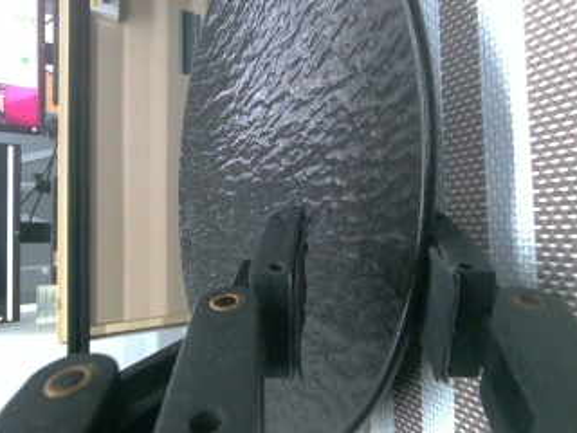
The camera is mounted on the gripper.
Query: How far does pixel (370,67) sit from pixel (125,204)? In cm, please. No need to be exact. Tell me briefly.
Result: Approximately 119cm.
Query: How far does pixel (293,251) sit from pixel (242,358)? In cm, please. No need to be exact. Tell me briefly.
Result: Approximately 3cm.
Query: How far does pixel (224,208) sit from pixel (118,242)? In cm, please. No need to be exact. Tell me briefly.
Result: Approximately 106cm.
